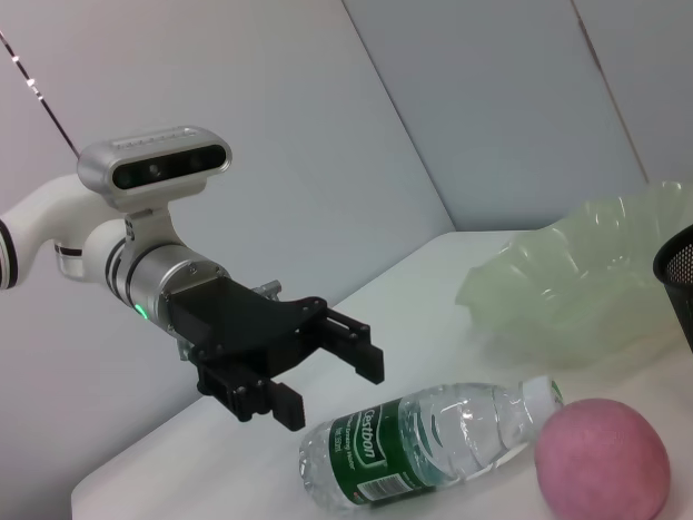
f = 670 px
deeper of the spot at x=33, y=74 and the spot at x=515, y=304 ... the spot at x=33, y=74
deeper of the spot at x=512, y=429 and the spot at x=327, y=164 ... the spot at x=327, y=164
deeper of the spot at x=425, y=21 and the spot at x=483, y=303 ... the spot at x=425, y=21
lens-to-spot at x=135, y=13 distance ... 82.8cm
